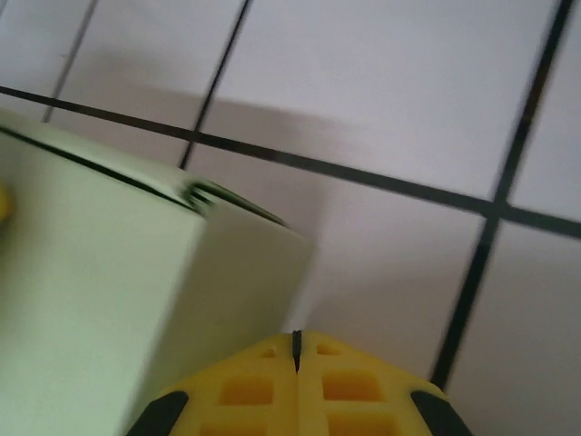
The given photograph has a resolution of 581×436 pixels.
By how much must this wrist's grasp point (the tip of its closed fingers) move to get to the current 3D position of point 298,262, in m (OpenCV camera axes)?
(0.000, -0.023, 0.006)

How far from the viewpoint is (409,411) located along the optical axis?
56 millimetres

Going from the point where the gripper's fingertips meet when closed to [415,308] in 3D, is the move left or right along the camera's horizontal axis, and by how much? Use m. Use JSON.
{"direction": "right", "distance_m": 0.028}

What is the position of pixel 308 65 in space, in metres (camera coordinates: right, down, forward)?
(0.006, -0.050, 0.114)

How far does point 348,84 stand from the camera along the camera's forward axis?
10.7 centimetres

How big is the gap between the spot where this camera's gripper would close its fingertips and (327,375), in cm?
2.5

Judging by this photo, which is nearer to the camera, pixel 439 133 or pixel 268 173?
pixel 439 133

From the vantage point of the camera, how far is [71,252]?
85mm

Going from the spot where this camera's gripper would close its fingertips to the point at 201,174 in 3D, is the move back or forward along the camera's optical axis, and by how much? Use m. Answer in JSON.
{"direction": "forward", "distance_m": 0.031}

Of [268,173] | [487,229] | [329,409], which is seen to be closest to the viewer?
[329,409]

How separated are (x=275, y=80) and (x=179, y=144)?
4.3 centimetres

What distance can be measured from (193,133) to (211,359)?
81mm

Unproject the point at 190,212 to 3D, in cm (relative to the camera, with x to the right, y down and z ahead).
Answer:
(-2.0, -0.2, 7.2)

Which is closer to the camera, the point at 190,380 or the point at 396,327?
the point at 190,380

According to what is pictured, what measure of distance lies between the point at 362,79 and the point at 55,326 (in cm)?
10.4

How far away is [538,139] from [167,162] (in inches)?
4.53

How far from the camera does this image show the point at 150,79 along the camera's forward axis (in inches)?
5.81

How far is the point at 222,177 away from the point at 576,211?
96 millimetres

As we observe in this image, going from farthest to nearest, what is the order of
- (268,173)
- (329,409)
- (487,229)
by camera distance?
(268,173)
(487,229)
(329,409)

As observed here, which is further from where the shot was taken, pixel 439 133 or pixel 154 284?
pixel 439 133

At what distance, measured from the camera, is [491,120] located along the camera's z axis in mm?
87

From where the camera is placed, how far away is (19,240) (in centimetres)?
9.4

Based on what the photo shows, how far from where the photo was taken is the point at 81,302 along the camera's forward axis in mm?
82

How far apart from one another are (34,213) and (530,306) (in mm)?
121

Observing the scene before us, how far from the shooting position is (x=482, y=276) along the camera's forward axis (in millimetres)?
81

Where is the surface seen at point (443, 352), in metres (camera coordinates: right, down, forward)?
(0.035, 0.030, 0.082)

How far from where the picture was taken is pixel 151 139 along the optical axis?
14.0 centimetres
